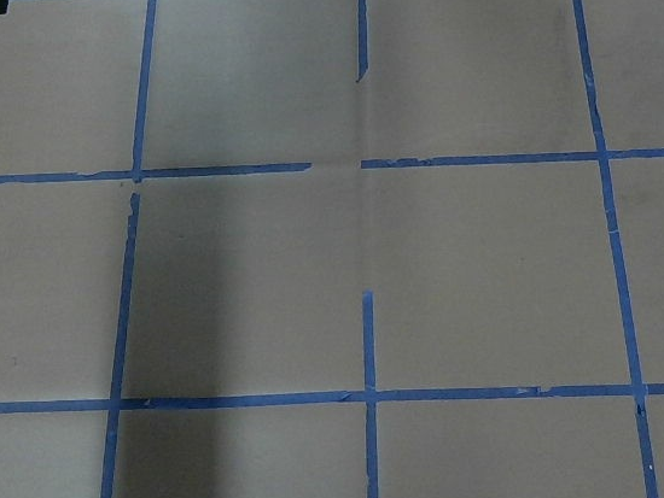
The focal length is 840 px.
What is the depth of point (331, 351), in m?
0.803
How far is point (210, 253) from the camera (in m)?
0.854
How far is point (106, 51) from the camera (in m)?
0.961
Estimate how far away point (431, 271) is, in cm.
83.1
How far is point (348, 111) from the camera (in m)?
0.909
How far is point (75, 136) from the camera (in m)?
0.916
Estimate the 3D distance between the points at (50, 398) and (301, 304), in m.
0.252
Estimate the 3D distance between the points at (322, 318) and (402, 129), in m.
0.222
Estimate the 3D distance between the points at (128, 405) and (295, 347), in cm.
16.5
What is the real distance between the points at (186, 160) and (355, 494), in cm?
38.0
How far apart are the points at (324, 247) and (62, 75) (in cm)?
36.6
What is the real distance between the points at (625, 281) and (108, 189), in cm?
53.6
